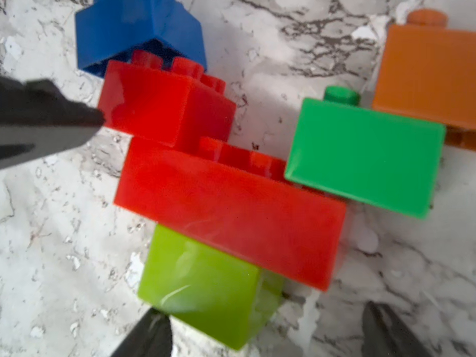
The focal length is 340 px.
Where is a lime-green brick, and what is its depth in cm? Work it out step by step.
Position in the image: (201, 284)
Edge pixels: (192, 327), (223, 252)
Size in the image = √((223 - 192)² + (327 - 252)²) = 81 px
Real size ≈ 2.1 cm
Distance = focal length · real size / size in the image = 340 · 2.1 / 81 = 8.8 cm
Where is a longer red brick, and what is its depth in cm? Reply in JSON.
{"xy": [232, 206], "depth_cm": 8.7}
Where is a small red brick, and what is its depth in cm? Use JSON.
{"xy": [164, 106], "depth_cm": 9.5}
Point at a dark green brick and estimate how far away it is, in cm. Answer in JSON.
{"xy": [364, 158], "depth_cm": 7.8}
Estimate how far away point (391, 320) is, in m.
0.088
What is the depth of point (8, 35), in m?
0.174
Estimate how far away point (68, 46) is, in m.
0.158
